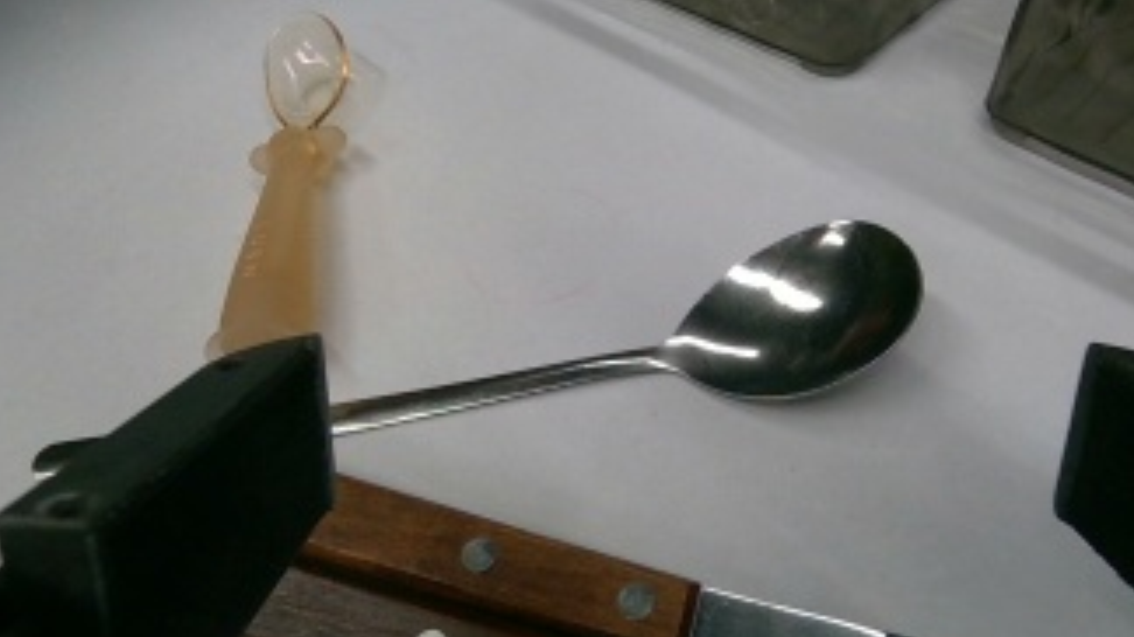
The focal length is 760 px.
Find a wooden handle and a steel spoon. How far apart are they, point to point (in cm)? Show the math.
Wooden handle: pixel (390, 540), depth ~ 12.9 cm
Steel spoon: pixel (810, 309), depth ~ 14.4 cm
Difference in the image plane ~ 8.5 cm
Depth difference = 14.4 - 12.9 = 1.5 cm
Total distance = sqrt(difference in the image plane**2 + depth difference**2) = sqrt(8.5**2 + 1.5**2) = 8.6 cm
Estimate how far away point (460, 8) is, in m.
0.263
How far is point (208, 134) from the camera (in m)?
0.232
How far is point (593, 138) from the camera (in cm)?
20.9
